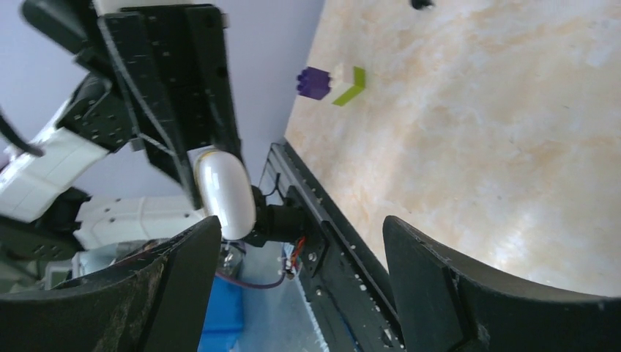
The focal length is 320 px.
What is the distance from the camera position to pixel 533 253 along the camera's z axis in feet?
0.721

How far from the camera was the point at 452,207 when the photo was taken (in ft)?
0.945

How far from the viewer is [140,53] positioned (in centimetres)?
18.6

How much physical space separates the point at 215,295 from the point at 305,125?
49.0cm

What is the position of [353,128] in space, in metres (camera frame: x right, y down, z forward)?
(0.063, -0.073, 0.469)

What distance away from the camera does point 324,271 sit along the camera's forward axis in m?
0.472

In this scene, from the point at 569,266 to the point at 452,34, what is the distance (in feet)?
0.773

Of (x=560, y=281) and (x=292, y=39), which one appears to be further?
(x=292, y=39)

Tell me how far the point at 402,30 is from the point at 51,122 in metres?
0.409

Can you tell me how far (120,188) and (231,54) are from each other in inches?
15.86

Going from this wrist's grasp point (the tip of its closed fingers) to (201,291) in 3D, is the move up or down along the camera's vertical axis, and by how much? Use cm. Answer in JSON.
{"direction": "down", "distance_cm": 2.2}

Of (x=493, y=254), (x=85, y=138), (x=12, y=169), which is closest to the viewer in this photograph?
(x=493, y=254)

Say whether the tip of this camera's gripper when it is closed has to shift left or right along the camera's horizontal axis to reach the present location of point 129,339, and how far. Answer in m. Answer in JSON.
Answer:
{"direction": "left", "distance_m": 0.038}

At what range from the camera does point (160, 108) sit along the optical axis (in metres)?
0.189

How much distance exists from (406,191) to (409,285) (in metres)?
0.244

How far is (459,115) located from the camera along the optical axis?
296 millimetres

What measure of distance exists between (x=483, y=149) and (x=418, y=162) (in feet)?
0.249

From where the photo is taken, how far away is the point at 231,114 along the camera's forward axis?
205 millimetres

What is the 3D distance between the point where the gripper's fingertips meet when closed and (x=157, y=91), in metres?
0.122

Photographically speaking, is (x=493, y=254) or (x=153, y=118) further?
(x=493, y=254)

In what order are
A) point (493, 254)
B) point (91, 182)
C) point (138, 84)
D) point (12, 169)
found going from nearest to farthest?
1. point (138, 84)
2. point (493, 254)
3. point (12, 169)
4. point (91, 182)

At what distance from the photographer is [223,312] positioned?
2.542ft

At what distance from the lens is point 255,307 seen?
71.7 centimetres

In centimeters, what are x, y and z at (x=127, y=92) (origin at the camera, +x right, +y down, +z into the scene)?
(-12.1, -5.7, 20.8)

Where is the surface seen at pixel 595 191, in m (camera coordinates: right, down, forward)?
(0.176, 0.008, 0.194)

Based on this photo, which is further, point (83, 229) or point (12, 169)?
point (83, 229)

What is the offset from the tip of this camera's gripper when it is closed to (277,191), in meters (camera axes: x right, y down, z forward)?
(-0.072, 0.010, 0.568)
